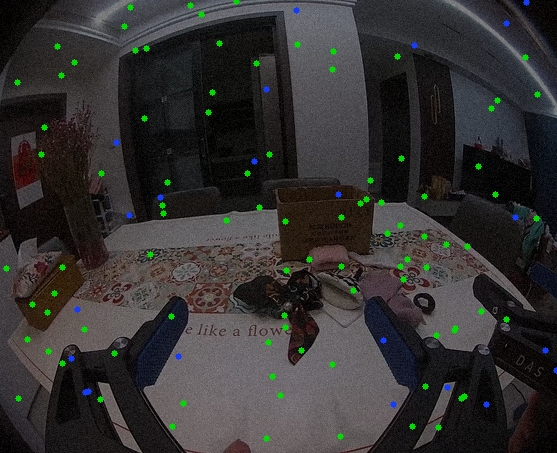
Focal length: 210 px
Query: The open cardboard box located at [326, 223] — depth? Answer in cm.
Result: 48.8 cm.
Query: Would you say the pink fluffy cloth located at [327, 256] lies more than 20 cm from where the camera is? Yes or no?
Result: Yes.
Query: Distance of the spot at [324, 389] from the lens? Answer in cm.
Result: 23.4 cm.
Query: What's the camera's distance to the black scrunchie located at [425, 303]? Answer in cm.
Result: 34.2 cm.
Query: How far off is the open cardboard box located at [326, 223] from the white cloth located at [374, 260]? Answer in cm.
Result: 15.1 cm.
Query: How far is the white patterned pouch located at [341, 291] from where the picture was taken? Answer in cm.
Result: 37.9 cm.
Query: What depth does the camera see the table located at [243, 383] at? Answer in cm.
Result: 25.1 cm.
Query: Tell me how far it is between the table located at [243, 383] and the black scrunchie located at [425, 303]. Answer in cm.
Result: 36.7 cm.
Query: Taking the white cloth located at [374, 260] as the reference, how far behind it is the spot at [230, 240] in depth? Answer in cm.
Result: 19.5 cm.
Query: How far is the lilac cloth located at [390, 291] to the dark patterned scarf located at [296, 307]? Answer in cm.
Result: 19.1 cm.
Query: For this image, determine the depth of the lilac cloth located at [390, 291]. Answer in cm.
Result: 37.1 cm.
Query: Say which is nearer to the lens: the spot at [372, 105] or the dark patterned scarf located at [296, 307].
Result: The dark patterned scarf located at [296, 307].
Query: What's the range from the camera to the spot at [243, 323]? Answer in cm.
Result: 36.0 cm.
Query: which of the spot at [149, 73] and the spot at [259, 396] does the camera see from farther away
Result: The spot at [149, 73].
